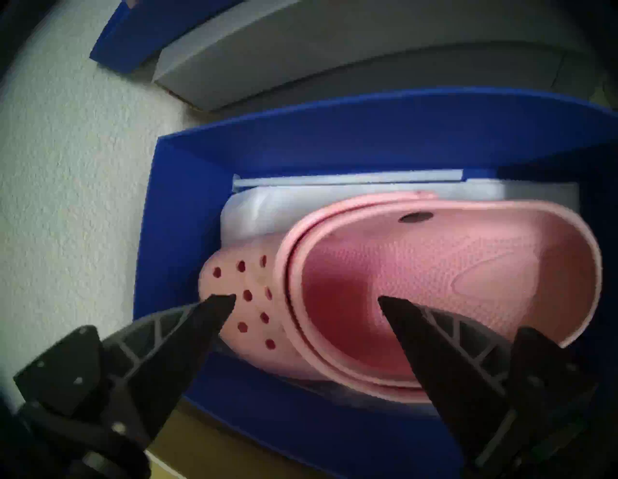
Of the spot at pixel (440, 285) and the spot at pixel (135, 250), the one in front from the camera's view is the spot at pixel (440, 285).
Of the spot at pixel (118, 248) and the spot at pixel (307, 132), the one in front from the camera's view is the spot at pixel (307, 132).
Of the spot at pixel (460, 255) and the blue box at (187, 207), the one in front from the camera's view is the spot at pixel (460, 255).
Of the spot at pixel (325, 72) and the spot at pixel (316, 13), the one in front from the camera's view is the spot at pixel (316, 13).
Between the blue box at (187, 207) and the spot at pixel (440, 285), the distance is 18.6 centimetres.
